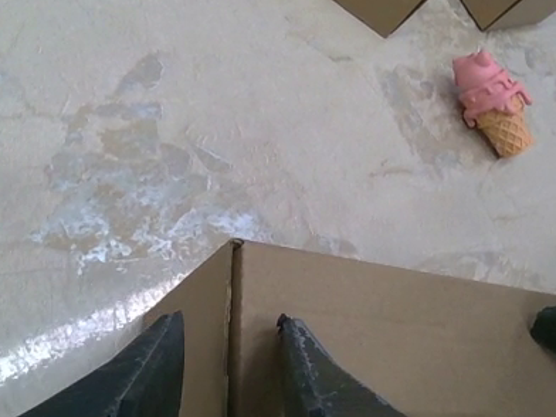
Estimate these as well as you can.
Now find how far the paper box at pixel (443, 346) is from the small pink toy at pixel (494, 98). (in cm) Roughly is fine.
24
The small pink toy — how long is it in cm? Roughly is fine.
7
Tell me which of the paper box at pixel (443, 346) and the small pink toy sits nearer to the lens.
paper box
